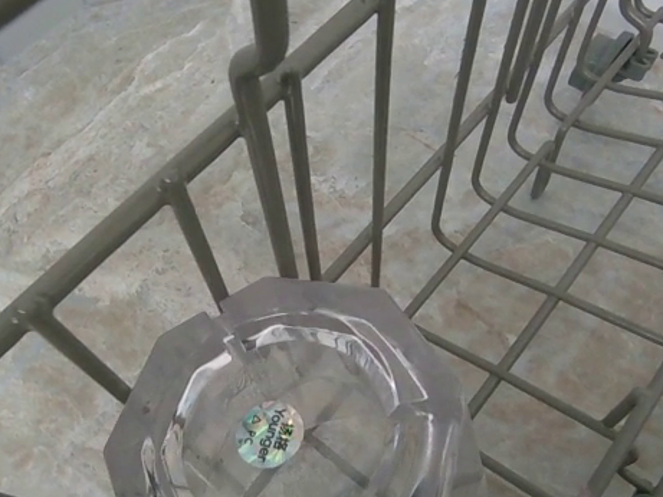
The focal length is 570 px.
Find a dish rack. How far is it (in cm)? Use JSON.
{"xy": [266, 40], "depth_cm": 7.4}
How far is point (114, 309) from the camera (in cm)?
26.9
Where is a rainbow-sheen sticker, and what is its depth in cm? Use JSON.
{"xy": [268, 433], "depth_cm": 10.4}
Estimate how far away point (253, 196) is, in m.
0.29
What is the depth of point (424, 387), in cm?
10.0
